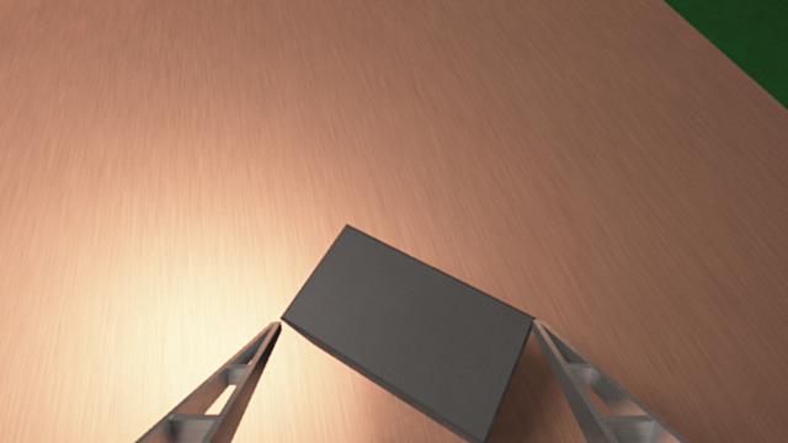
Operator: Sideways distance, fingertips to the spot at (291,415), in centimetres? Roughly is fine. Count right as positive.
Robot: -6
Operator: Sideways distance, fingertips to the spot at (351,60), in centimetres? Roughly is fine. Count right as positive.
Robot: -5
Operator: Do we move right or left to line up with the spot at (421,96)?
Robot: right
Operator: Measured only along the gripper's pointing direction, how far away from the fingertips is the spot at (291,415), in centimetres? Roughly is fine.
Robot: 2
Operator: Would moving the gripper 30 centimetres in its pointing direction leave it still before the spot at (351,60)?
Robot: No.
